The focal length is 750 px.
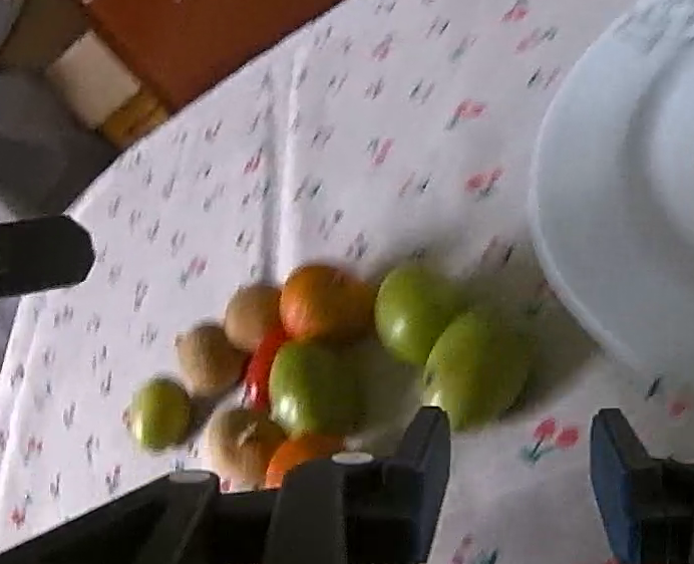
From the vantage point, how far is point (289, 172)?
0.37m

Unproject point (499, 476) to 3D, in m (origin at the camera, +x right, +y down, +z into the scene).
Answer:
(0.041, 0.055, 0.201)

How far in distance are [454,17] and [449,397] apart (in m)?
0.23

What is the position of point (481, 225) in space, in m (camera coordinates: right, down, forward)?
(0.048, -0.020, 0.266)

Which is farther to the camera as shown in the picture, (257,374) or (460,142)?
(460,142)

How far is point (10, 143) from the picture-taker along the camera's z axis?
0.63 m

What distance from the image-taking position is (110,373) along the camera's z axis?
0.37m

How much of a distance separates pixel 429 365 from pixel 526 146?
109 millimetres

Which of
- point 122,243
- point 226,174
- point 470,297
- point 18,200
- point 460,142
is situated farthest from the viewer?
point 18,200

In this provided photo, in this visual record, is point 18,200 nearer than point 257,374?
No

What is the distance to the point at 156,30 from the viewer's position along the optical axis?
459 mm

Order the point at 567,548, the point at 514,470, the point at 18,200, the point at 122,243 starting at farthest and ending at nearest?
1. the point at 18,200
2. the point at 122,243
3. the point at 514,470
4. the point at 567,548

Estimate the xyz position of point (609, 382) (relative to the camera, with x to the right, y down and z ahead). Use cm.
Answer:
(7.2, 2.9, 19.7)

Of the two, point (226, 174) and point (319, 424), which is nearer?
point (319, 424)

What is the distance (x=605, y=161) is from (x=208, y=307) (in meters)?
0.19

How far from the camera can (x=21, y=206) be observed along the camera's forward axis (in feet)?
2.11

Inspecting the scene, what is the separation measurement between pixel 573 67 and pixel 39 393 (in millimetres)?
331

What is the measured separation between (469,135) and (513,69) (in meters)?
0.04

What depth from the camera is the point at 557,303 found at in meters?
0.22

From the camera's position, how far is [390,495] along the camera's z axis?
0.335ft

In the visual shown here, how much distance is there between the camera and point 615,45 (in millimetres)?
258

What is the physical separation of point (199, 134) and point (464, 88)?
0.653ft

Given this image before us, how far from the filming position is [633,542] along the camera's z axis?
0.09 m
